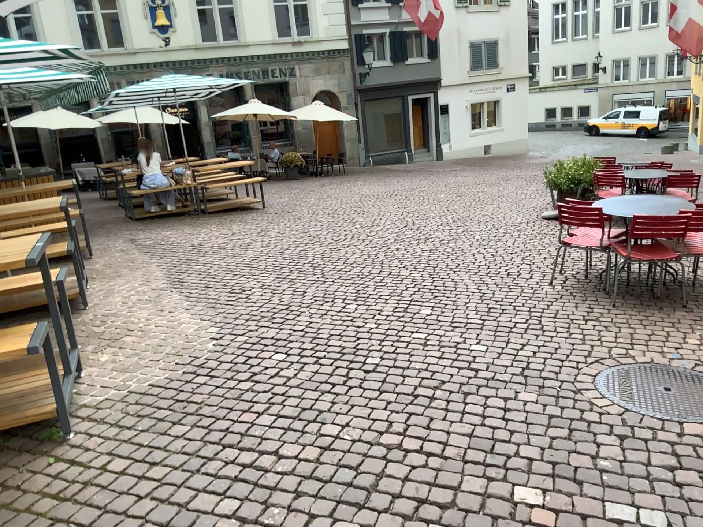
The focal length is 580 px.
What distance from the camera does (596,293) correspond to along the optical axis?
16.2 feet

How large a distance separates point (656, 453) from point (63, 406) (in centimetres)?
288

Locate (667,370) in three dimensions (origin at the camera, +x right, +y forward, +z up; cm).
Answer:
(192, 347, -64)

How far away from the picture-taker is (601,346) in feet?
12.6

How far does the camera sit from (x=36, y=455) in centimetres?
280

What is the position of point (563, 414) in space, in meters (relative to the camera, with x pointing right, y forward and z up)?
(1.10, 2.95, -0.76)

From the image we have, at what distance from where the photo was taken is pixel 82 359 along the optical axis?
385 cm

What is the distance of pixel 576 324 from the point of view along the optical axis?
14.0 ft

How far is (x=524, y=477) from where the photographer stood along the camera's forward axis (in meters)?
2.45

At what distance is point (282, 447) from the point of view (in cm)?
273

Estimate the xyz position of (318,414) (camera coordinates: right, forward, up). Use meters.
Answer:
(-0.14, 3.03, -0.78)

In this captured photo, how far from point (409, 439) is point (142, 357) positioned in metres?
2.03

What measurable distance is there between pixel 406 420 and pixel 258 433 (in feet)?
2.44

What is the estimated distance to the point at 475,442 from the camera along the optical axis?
107 inches

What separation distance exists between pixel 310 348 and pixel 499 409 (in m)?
1.39

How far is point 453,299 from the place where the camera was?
193 inches

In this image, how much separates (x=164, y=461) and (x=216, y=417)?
432 millimetres
